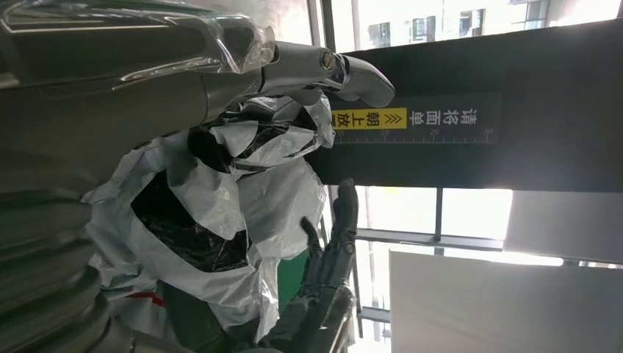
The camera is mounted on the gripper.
depth reading for pixel (341,140) - 14.5 inches
